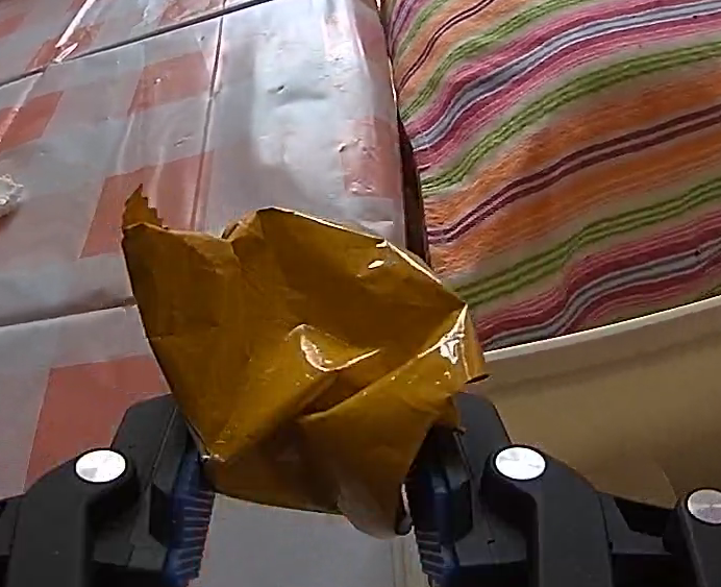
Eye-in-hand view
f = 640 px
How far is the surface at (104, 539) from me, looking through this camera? Seen from the camera, the surface at (104, 539) lies at a depth of 7.2cm.
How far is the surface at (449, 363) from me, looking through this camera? Seen from the camera, the surface at (449, 363) lies at a depth of 9.3cm.
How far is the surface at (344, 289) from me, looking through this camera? Seen from the camera, the surface at (344, 289) lies at a depth of 10.0cm.
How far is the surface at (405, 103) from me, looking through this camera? Seen from the camera, the surface at (405, 103) lies at a depth of 34.5cm.
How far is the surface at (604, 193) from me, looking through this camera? Seen from the camera, the surface at (604, 193) lies at a depth of 24.5cm.
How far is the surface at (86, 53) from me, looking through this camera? Seen from the camera, the surface at (86, 53) lies at a depth of 39.7cm.
